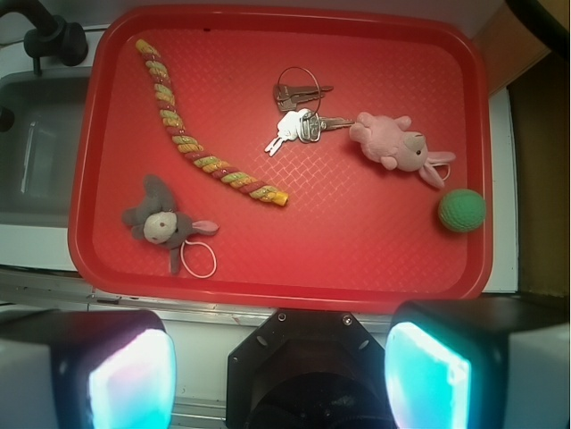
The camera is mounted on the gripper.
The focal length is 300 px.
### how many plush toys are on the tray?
there are two plush toys on the tray.

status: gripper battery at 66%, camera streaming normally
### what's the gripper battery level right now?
the gripper battery is at 66%.

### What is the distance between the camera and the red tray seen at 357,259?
~287 millimeters

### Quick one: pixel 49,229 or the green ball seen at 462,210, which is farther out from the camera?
pixel 49,229

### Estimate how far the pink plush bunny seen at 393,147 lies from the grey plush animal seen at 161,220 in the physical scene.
~221 millimeters

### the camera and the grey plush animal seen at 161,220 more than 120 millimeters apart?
yep

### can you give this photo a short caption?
small toys and keys on a red tray

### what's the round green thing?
a green textured ball

